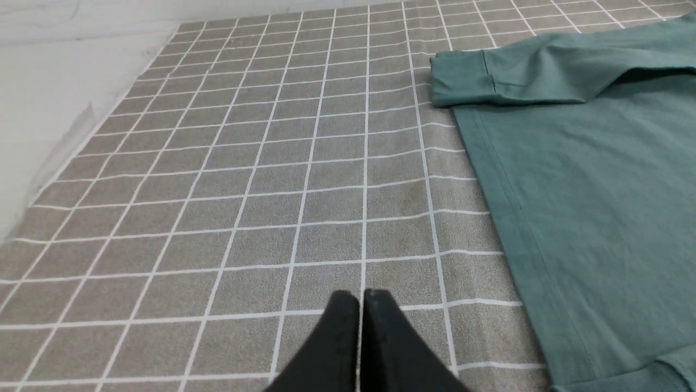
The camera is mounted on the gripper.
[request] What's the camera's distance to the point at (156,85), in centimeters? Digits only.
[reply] 57.3
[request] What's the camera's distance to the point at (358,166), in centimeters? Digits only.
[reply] 40.1
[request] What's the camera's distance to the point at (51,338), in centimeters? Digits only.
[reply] 29.9
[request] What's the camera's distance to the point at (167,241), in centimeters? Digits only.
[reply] 35.7
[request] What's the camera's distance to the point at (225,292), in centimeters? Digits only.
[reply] 31.2
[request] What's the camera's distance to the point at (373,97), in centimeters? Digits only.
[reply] 49.1
